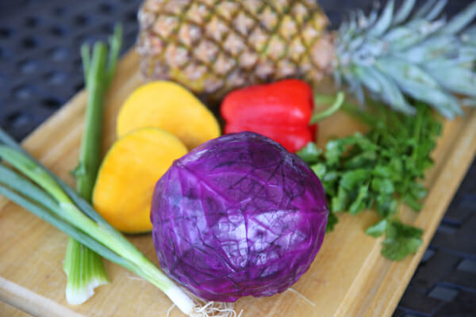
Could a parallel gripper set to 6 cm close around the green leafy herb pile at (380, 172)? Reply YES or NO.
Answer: NO.
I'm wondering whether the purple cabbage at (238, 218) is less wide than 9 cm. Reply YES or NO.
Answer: NO.
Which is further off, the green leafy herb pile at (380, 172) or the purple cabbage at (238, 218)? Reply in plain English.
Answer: It's the green leafy herb pile.
